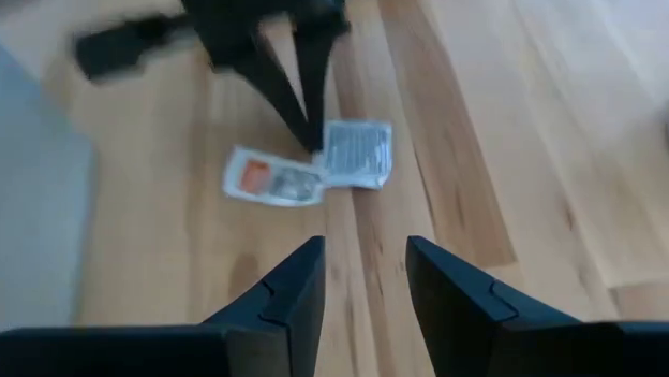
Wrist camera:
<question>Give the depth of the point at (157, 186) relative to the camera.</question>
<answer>It's roughly 21.3cm from the lens.</answer>
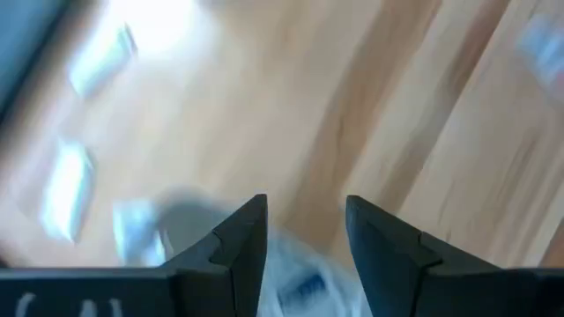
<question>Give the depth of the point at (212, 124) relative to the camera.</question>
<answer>It's roughly 25.7cm from the lens.</answer>
